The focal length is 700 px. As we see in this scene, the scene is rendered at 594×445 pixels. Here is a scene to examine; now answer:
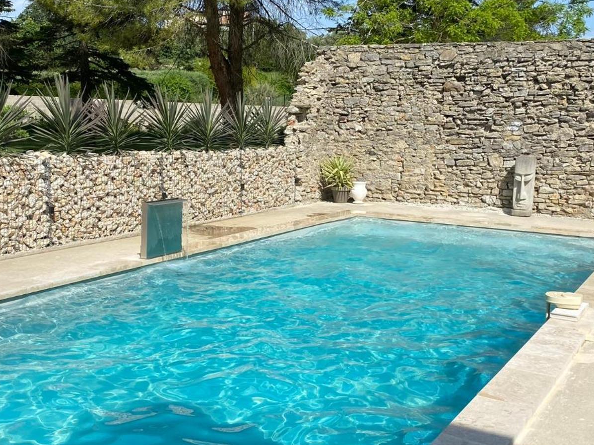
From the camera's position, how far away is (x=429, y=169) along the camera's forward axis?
1562 cm

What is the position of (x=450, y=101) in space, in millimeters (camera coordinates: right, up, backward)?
(3224, 2548, -15216)

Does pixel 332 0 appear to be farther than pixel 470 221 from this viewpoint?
Yes

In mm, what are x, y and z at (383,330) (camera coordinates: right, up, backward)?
(822, -1037, -6809)

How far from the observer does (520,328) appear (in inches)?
276

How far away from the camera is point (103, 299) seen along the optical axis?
7.29m

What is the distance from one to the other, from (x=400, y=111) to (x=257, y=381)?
11.2 metres

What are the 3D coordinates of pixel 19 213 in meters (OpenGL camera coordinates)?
(-3.51, 0.12, -8.65)

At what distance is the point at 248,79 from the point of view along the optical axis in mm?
21880

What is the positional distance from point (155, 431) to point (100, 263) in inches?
161

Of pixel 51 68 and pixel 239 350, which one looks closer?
pixel 239 350

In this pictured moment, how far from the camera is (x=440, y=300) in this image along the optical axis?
7.98 meters

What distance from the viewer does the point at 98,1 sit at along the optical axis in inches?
565

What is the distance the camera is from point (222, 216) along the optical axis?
12.6 meters

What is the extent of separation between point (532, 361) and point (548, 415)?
2.89 feet

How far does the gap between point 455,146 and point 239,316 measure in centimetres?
949

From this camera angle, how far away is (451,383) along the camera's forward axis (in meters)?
5.58

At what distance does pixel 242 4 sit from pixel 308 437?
11.8m

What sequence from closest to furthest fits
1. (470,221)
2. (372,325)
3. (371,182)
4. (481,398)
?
(481,398) → (372,325) → (470,221) → (371,182)

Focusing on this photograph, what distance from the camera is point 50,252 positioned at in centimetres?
898

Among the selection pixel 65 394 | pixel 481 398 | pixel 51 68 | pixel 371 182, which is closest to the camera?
pixel 481 398

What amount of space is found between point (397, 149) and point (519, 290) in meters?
7.69

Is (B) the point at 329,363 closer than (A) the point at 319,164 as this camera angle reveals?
Yes
